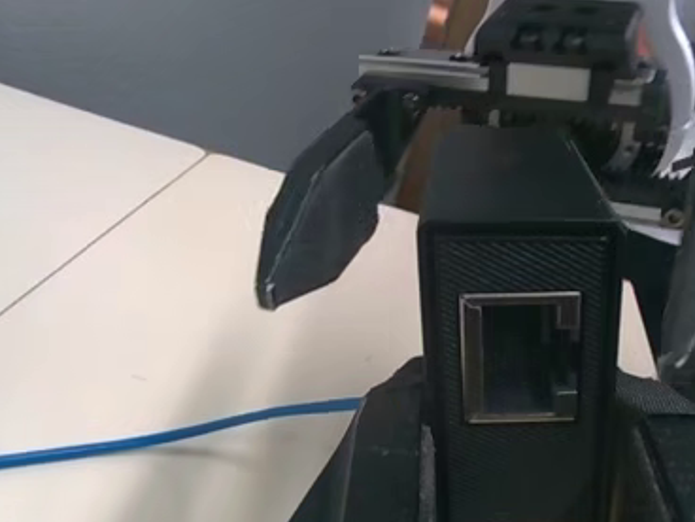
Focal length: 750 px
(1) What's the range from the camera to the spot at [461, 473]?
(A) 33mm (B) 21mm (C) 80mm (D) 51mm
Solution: (C)
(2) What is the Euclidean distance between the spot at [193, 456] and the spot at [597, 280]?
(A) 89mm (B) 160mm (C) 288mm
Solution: (C)
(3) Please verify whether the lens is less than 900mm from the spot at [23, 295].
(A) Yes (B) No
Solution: (A)
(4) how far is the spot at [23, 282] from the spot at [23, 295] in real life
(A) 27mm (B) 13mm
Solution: (B)
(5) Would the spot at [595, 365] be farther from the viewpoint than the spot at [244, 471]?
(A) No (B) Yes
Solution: (A)
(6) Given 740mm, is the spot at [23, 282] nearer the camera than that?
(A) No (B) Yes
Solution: (B)
